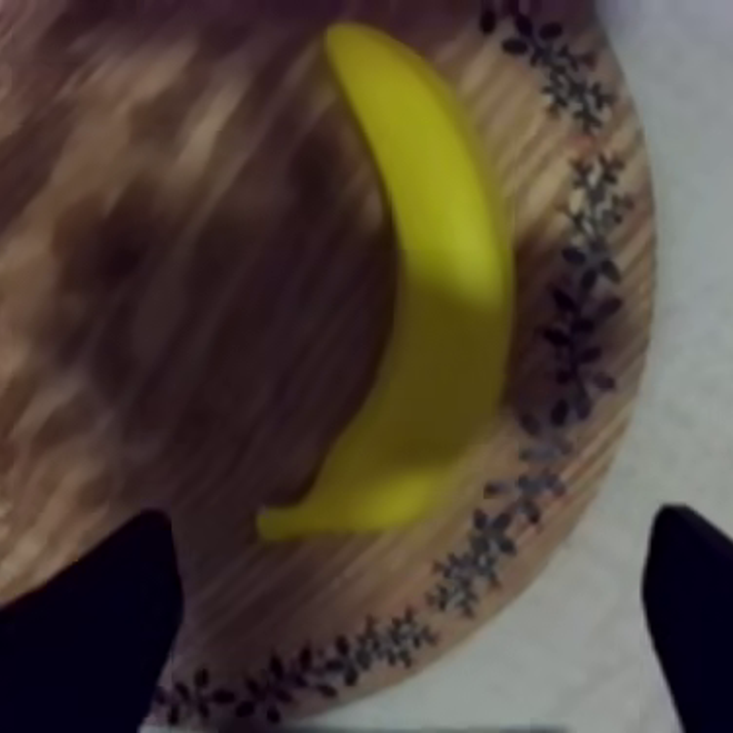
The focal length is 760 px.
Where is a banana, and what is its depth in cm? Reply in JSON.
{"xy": [386, 476], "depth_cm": 20.1}
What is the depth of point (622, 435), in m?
0.23
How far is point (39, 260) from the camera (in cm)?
19.9
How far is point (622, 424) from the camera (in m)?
0.22
